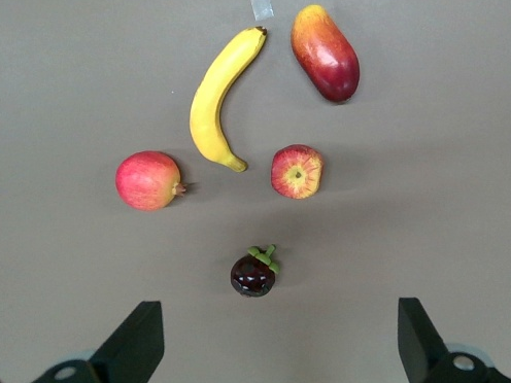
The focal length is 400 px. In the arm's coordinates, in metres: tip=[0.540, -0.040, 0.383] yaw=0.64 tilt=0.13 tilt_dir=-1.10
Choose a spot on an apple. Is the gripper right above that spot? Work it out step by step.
Apple: at (297, 172)
Going straight down, the gripper lands at: (305, 149)
Gap right in the image ~ -0.011 m
Gap up in the image ~ -0.026 m
Image right, in the arm's axes = (cos(yaw), sin(yaw)) = (cos(0.64), sin(0.64)) = (0.802, 0.597)
Image up, in the arm's axes = (-sin(yaw), cos(yaw)) = (-0.597, 0.802)
Move = gap right * image right + gap up * image up = -0.011 * (0.802, 0.597) + (-0.026) * (-0.597, 0.802) = (0.007, -0.027) m
New position = tip + move = (0.540, -0.040) + (0.007, -0.027) = (0.547, -0.067) m
Distance to move = sqrt(0.007**2 + (-0.027)**2) = 0.028 m
Lined up (within 0.02 m)? 0.028 >= 0.02, so no
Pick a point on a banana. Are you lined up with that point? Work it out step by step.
Banana: at (206, 107)
Going straight down, the gripper lands at: (305, 149)
Gap right in the image ~ -0.122 m
Gap up in the image ~ 0.054 m
Image right, in the arm's axes = (cos(yaw), sin(yaw)) = (cos(0.64), sin(0.64)) = (0.802, 0.597)
Image up, in the arm's axes = (-sin(yaw), cos(yaw)) = (-0.597, 0.802)
Move = gap right * image right + gap up * image up = -0.122 * (0.802, 0.597) + 0.054 * (-0.597, 0.802) = (-0.130, -0.030) m
New position = tip + move = (0.540, -0.040) + (-0.130, -0.030) = (0.410, -0.070) m
Distance to move = sqrt((-0.130)**2 + (-0.030)**2) = 0.133 m
Lined up (within 0.02 m)? 0.133 >= 0.02, so no
